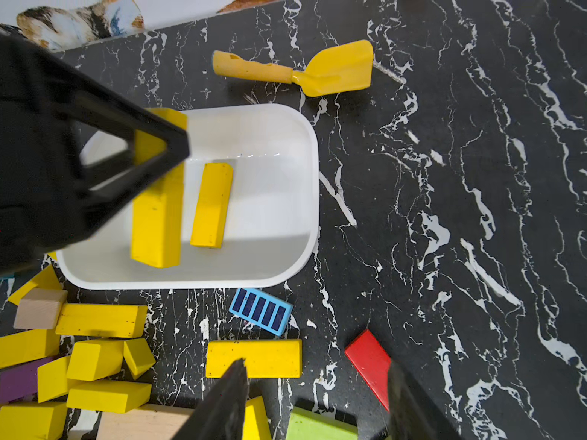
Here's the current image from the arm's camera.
In the eye-in-hand camera, how far vertically is the long yellow bar at pixel (151, 232) from the gripper's approach line?
0.9 centimetres up
how much sideways and how much vertical for the gripper to target the white tray at pixel (261, 138)
6.5 centimetres left; 4.6 centimetres up
Please estimate the fingertips' distance from the yellow block at pixel (271, 358).
roughly 15.9 centimetres
How far across, left or right, is the long yellow bar at pixel (151, 232) from the jaws?
11.4 centimetres left
If we only count the gripper's forward direction, how far is the long yellow bar at pixel (151, 232) from the fingertips?
roughly 8.9 centimetres
Please estimate how far the white tray at pixel (261, 138) lies ahead of the gripper tips along its pointing axis.
roughly 23.1 centimetres
